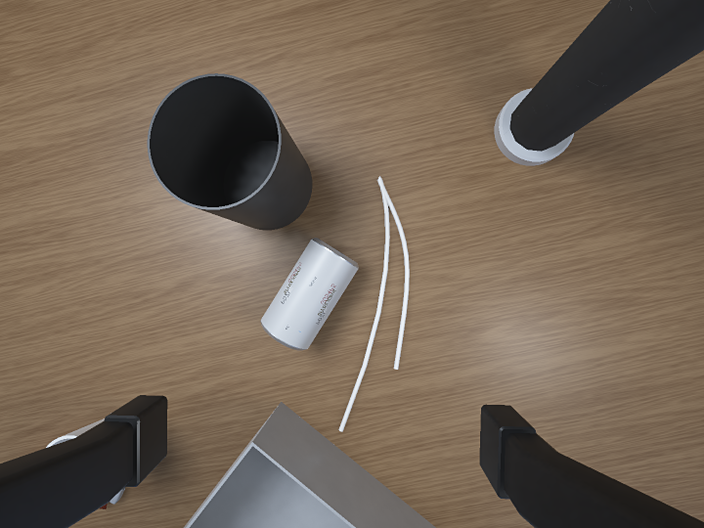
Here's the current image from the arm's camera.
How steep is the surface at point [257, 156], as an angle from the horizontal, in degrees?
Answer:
0°
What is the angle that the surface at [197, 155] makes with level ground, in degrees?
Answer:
90°
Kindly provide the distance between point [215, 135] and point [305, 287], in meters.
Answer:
0.200 metres
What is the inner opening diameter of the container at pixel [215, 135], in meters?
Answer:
0.115 metres
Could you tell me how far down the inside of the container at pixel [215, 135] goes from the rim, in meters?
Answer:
0.156 metres
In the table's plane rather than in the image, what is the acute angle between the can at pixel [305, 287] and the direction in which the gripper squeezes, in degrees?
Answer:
59°
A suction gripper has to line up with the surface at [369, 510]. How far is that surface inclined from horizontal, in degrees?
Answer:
90°
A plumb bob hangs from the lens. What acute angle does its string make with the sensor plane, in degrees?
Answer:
86°
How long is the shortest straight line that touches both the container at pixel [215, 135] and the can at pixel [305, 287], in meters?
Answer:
0.039 metres
